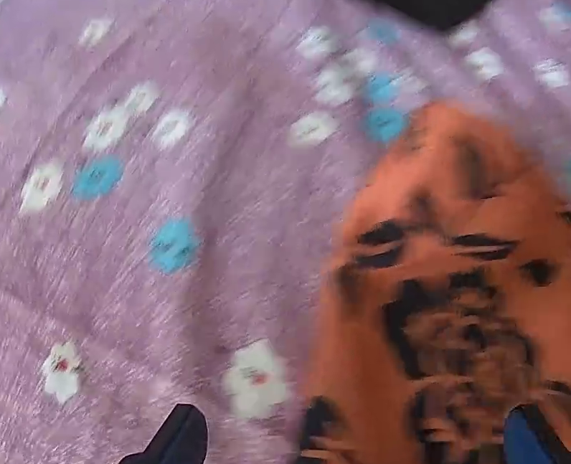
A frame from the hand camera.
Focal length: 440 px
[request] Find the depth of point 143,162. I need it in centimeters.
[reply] 18.7 cm.
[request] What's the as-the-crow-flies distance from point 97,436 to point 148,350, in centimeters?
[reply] 3.6 cm.
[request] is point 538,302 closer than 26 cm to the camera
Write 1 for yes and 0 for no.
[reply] 1
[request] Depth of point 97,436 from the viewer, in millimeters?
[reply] 131 mm.
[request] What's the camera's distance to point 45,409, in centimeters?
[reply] 13.4 cm.
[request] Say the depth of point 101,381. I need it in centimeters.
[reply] 14.1 cm.
